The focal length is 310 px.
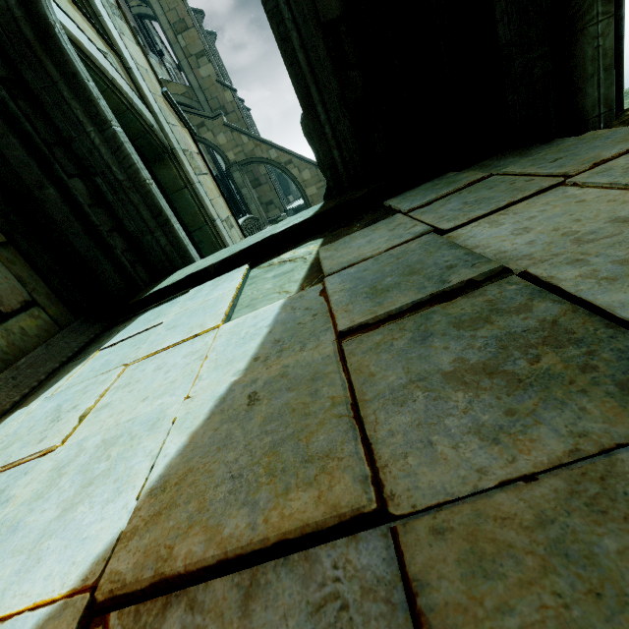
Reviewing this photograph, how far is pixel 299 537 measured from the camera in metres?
0.73

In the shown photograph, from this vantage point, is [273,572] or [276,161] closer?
[273,572]

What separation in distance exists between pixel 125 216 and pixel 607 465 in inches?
204

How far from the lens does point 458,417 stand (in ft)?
2.83

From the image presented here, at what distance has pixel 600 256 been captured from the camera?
117 centimetres

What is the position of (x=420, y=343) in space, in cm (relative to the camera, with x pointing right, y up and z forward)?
(40, -11, 120)

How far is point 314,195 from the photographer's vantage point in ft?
73.7

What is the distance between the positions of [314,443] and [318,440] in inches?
0.7

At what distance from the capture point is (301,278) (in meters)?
2.63

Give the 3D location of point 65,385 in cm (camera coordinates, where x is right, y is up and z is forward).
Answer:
(-211, -60, 266)

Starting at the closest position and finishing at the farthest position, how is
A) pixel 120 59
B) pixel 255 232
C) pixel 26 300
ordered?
pixel 26 300, pixel 120 59, pixel 255 232

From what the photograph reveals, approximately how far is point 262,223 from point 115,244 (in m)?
19.7

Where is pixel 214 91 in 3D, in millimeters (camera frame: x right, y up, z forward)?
(-7305, 16302, 23031)

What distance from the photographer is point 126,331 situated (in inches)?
133

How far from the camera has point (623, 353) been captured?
2.70 feet

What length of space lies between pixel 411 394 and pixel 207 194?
9.11m

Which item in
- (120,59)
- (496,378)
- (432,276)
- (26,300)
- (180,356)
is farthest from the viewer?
(120,59)

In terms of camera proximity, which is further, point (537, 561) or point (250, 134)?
point (250, 134)

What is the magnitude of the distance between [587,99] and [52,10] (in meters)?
5.86

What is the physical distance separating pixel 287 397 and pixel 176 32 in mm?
29731

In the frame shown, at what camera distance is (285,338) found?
165cm

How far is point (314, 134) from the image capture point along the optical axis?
14.1ft

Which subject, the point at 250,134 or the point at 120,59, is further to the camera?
the point at 250,134
